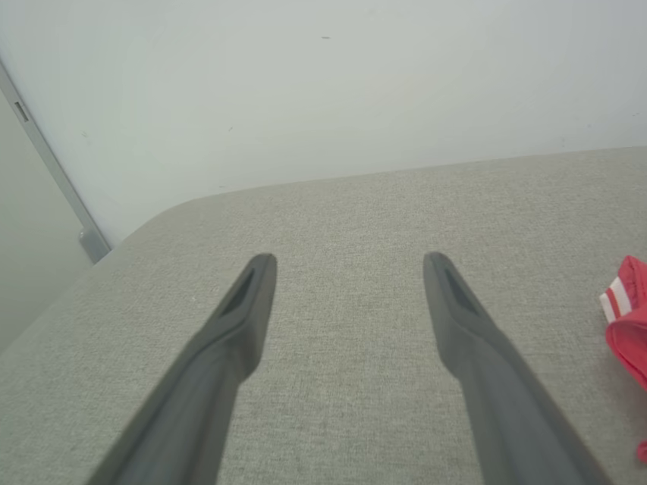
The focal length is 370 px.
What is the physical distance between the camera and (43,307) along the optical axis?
79.4 cm

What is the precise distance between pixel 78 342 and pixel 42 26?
64.3cm

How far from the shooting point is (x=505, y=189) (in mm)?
368

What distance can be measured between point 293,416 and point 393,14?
0.573m

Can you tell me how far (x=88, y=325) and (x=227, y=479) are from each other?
0.222 m

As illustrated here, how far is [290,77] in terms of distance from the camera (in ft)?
2.084

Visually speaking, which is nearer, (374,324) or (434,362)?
(434,362)

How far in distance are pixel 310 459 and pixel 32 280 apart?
81.2 cm

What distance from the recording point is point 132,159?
798 mm

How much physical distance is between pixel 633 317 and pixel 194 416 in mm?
192

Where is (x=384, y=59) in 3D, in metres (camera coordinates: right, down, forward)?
(0.098, -0.296, 0.587)

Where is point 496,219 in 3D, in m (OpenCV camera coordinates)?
(0.157, -0.021, 0.321)

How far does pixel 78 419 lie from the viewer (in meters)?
0.258

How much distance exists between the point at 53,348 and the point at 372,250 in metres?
0.286

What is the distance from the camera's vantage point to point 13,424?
0.272 m

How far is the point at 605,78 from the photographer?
1.737 feet

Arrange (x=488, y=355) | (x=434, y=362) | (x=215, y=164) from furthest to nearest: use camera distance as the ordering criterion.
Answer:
(x=215, y=164) → (x=434, y=362) → (x=488, y=355)

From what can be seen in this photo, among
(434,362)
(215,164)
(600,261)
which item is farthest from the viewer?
(215,164)

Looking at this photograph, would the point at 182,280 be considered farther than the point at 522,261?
Yes

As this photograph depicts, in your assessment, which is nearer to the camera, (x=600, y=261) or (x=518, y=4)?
(x=600, y=261)

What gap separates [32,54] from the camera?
70.7cm

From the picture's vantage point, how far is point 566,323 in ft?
0.704

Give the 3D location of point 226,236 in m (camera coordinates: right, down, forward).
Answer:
(-0.105, -0.006, 0.421)
